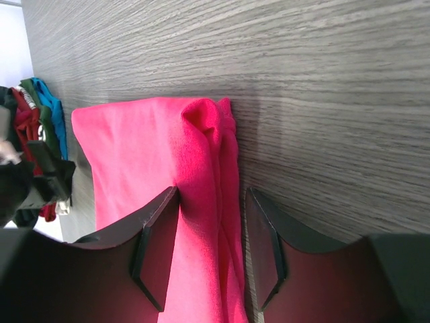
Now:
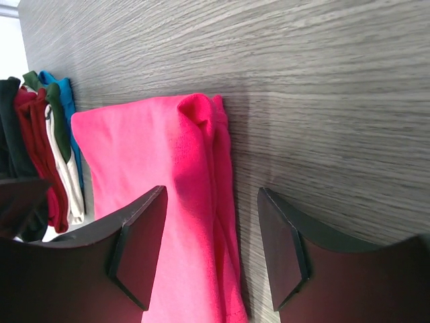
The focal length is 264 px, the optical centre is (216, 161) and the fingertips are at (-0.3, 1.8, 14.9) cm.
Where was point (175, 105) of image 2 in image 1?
[180, 110]
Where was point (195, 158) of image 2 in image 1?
[200, 167]
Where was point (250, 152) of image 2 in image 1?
[260, 161]
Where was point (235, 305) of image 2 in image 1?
[238, 319]
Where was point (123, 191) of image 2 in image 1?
[124, 193]
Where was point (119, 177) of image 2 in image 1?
[120, 178]
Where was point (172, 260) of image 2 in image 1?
[173, 270]
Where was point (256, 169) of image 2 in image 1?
[265, 179]
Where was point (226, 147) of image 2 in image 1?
[234, 154]
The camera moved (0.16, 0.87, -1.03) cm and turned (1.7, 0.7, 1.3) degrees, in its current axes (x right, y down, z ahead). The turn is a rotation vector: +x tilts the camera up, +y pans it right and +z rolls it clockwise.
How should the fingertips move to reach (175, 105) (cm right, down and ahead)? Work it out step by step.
Match in image 1: (180, 110)
Lens distortion: small
Corrected for the turn = (180, 110) rotated by (-1.7, -0.7, -1.3) degrees = (176, 119)
Disparity in y = 119 − 105 = 14 px
Pixels from centre = 119 − 161 = -42 px
Depth = (focal length × move down − pixels from centre × move ahead) ÷ disparity = (264 × 0.87 − (-42) × (-1.03)) ÷ 14 = (229.68 − 43.26) ÷ 14 = 186.42 ÷ 14 = 13.3 cm
Right of the camera = (x − centre x) × depth ÷ focal length = (175 − 216) × 13.3 ÷ 264 = -2.1 cm
Down from the camera = (y − centre y) × depth ÷ focal length = (105 − 161) × 13.3 ÷ 264 = -2.8 cm
Offset = (right, down, depth) − fingertips = (-2.1, -2.8, 13.3) − (-0.3, 1.8, 14.9) = (-1.8, -4.6, -1.6) cm
If I closed now, would that point be between the fingertips? no
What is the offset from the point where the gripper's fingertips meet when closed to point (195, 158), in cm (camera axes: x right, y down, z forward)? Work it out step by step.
Match in image 1: (200, 167)
Lens distortion: small
Corrected for the turn = (200, 167) rotated by (-1.7, -0.7, -1.3) degrees = (197, 175)
Disparity in y = 175 − 158 = 17 px
Pixels from centre = 175 − 161 = 14 px
Depth = (focal length × move down − pixels from centre × move ahead) ÷ disparity = (264 × 0.87 − 14 × (-1.03)) ÷ 17 = (229.68 − (-14.42)) ÷ 17 = 244.1 ÷ 17 = 14.4 cm
Right of the camera = (x − centre x) × depth ÷ focal length = (195 − 216) × 14.4 ÷ 264 = -1.1 cm
Down from the camera = (y − centre y) × depth ÷ focal length = (158 − 161) × 14.4 ÷ 264 = -0.2 cm
Offset = (right, down, depth) − fingertips = (-1.1, -0.2, 14.4) − (-0.3, 1.8, 14.9) = (-0.8, -2.0, -0.5) cm
If I closed now, would that point be between the fingertips? maybe
